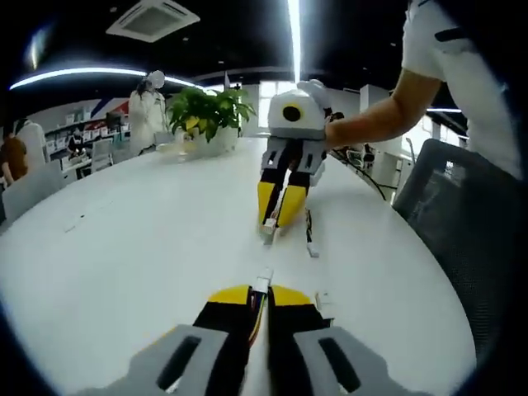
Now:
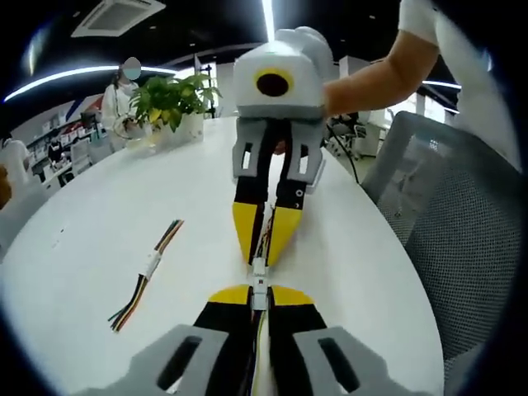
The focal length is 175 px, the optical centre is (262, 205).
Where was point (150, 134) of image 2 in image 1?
[182, 141]
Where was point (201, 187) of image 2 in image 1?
[247, 196]
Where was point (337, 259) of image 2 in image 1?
[388, 264]
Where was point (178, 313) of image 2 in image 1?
hidden
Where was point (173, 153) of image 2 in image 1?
[207, 163]
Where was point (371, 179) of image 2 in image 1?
[403, 200]
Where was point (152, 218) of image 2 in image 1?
[197, 218]
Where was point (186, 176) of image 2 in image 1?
[227, 184]
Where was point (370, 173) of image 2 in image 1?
[402, 195]
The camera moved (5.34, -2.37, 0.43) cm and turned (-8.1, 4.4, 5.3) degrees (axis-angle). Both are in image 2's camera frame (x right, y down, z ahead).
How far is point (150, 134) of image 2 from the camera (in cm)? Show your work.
Same point in image 1: (182, 141)
Lens distortion: too large to triangulate
Estimated depth ≈ 56.1 cm
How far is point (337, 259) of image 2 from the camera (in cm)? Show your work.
Same point in image 1: (388, 264)
Lens distortion: too large to triangulate
Estimated depth ≈ 15.6 cm
